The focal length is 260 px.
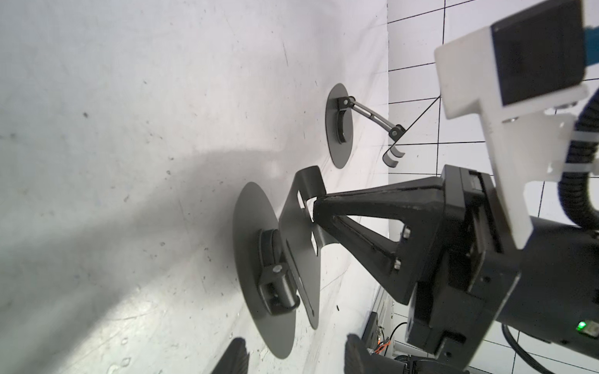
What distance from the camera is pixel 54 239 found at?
75mm

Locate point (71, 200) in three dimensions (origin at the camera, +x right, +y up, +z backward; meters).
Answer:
(-0.072, -0.004, -0.078)

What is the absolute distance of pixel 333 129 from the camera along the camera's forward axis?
275 millimetres

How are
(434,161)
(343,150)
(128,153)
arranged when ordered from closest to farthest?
(128,153) → (343,150) → (434,161)

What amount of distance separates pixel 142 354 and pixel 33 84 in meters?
0.096

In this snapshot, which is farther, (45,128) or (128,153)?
(128,153)

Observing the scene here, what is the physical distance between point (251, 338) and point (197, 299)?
0.061m

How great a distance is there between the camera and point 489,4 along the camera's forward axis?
45.8 centimetres

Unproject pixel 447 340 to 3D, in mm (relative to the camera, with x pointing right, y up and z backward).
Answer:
(69, -68, -125)

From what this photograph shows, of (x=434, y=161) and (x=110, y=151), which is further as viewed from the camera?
(x=434, y=161)

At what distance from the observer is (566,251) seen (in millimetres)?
130

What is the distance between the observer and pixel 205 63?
125 millimetres

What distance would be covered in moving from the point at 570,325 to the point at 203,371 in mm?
175

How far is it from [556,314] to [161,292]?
0.584ft

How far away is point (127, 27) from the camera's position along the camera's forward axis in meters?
0.093

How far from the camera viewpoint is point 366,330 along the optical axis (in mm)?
448

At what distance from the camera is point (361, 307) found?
418 millimetres
